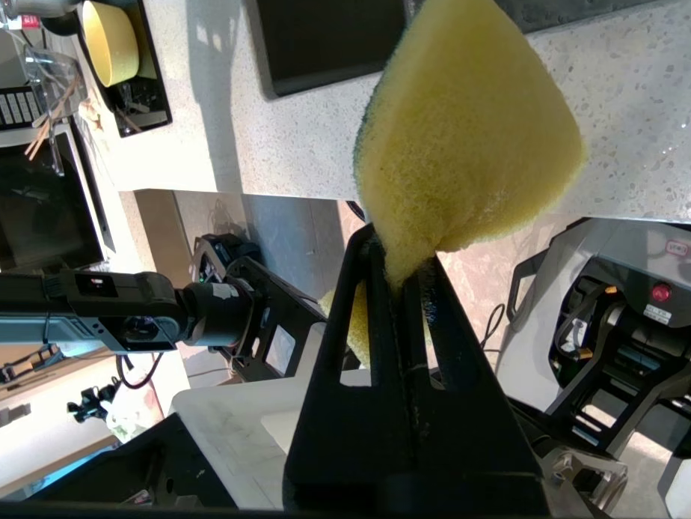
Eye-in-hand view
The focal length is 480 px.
What's the depth to the spot at [671, 39]? Answer: 210mm
How far is the spot at [650, 259] from where the picture was taken? Answer: 835mm
Say the depth of the spot at [547, 191]. Answer: 122mm
Find the distance between the spot at [676, 40] and the camera. Answer: 209mm
Is the camera closer to the spot at [598, 254] than to the spot at [461, 236]? Reply YES or NO. Answer: NO
need distance the spot at [461, 236] to the spot at [650, 259] Answer: 878mm
